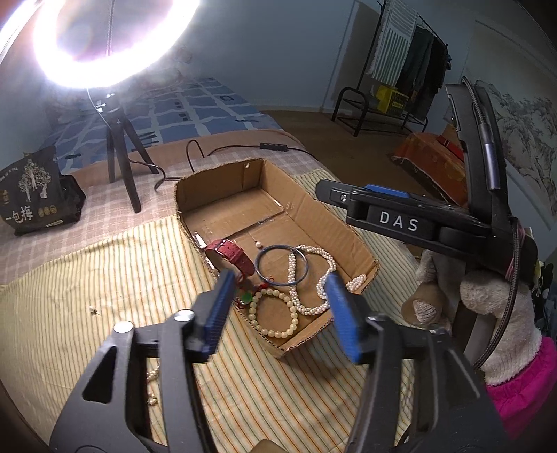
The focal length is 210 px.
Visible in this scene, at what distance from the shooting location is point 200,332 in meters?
0.066

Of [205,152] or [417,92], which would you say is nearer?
[205,152]

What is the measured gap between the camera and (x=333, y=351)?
21.8 centimetres

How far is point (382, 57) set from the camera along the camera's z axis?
49.91 inches

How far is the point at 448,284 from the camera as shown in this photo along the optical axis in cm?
10.7

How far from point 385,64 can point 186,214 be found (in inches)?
78.72

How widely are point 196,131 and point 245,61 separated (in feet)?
3.910

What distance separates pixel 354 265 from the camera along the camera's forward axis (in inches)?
11.00

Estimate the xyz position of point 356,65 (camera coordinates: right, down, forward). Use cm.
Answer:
(79.3, -157.3, 167.1)

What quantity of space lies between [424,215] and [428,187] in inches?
63.45

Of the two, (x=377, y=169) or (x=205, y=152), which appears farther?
(x=377, y=169)

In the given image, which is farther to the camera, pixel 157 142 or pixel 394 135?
pixel 394 135

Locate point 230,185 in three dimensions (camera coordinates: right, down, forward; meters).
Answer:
(-0.082, -0.058, 0.352)

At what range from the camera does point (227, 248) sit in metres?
0.225

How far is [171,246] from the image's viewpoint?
0.277 meters

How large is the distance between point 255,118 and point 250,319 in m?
0.664

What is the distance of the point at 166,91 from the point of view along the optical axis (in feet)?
2.664

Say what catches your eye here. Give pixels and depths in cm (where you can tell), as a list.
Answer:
- cardboard box (240, 195): 36.7 cm
- loose pearl chain (153, 400)
